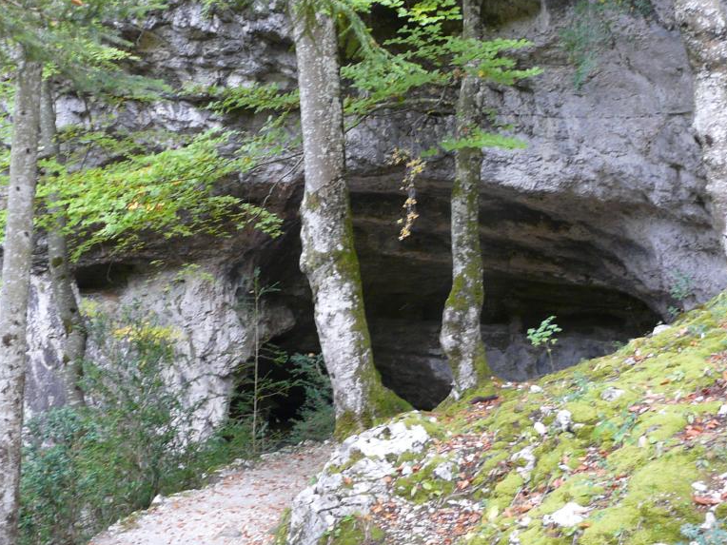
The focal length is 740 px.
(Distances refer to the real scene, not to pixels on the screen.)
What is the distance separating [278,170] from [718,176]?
6.50 m

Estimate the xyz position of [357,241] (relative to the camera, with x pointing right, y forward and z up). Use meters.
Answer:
(-0.09, 12.99, 0.55)

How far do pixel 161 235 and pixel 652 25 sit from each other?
7400 mm

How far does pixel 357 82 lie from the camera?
8.00m

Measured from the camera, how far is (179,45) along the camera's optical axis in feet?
33.1

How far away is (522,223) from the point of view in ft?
38.3

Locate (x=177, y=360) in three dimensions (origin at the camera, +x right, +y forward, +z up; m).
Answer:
(-2.63, 10.79, -1.24)

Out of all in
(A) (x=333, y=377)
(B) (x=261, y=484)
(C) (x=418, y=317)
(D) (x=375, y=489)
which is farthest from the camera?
(C) (x=418, y=317)

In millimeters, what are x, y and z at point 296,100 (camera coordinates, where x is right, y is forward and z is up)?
(-791, 8870, 2060)

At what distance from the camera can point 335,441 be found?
290 inches

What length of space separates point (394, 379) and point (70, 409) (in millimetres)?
8789

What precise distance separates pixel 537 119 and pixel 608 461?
22.4ft

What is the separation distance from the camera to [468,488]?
497 cm

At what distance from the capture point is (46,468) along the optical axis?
812cm

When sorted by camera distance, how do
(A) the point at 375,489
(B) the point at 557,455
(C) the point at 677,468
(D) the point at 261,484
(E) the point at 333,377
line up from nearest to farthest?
(C) the point at 677,468 < (B) the point at 557,455 < (A) the point at 375,489 < (E) the point at 333,377 < (D) the point at 261,484

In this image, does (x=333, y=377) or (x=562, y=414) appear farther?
(x=333, y=377)

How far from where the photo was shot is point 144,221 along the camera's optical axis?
341 inches

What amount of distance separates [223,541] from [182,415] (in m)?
3.52

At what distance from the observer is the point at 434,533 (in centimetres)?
469

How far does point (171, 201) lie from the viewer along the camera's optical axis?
27.7ft

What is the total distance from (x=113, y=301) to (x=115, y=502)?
3.94m

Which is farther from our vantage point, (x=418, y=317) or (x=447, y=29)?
(x=418, y=317)

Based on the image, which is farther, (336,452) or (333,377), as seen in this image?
(333,377)
